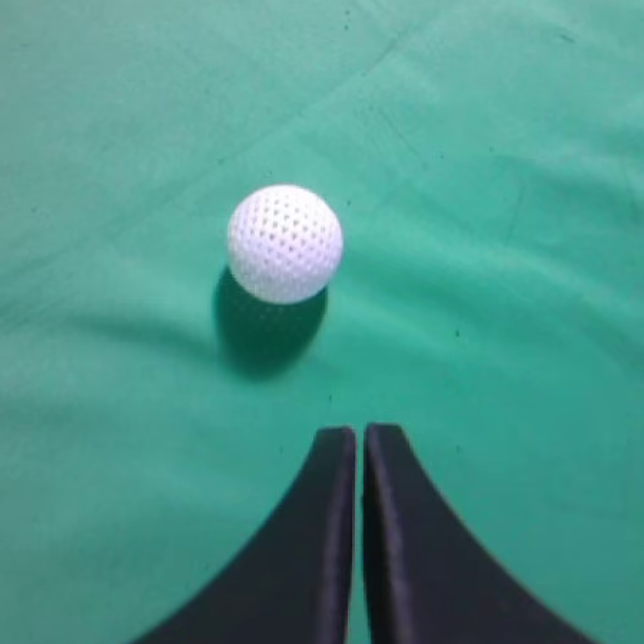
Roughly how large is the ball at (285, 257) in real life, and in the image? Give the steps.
Actual size: about 3.9 cm
Endpoints: (285, 185), (285, 304)
Size in the image = 304 - 185 = 119 px
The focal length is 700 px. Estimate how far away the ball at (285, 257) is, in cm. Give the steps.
Depth = focal length * actual size / size in the image = 700 * 3.9 / 119 = 22.9 cm
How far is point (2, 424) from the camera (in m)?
0.243
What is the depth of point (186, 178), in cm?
26.5
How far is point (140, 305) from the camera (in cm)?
25.4
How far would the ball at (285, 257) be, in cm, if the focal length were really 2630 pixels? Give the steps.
Depth = focal length * actual size / size in the image = 2630 * 3.9 / 119 = 86.2 cm
